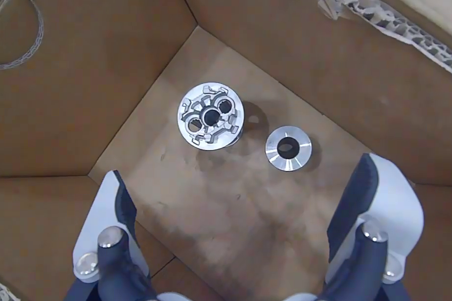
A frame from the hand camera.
[INFO] the small metal cylinder at pixel (288, 144) width (real): 39 millimetres
[INFO] the small metal cylinder at pixel (288, 144) distance to camera: 212 millimetres
